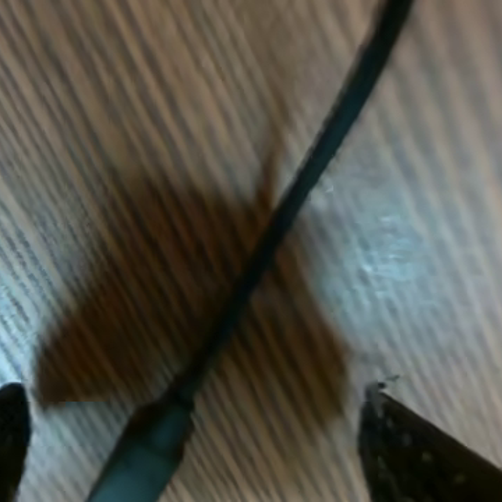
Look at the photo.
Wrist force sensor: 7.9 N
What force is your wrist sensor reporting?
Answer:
My wrist force sensor reads 7.9 N.
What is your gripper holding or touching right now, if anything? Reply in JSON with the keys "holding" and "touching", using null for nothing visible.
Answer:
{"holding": null, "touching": null}
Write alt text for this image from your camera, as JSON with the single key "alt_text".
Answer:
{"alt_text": "Blurry close-up of a thin dark cord with a thicker end lying diagonally across a wood-grain surface, with dark gripper tips at the lower edges."}
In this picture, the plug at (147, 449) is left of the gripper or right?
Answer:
To line up with the plug at (147, 449), the gripper must shift left.
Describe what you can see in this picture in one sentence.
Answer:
A dark, cable-like object with a thicker end runs diagonally over a brown wood-grain surface, with shadows on the wood and dark gripper fingertips at the lower left and right edges.
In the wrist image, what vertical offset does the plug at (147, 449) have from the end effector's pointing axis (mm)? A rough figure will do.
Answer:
Measured in the wrist cam image, the plug at (147, 449)'s vertical distance from the end effector's aim line is 10 millimetres down.
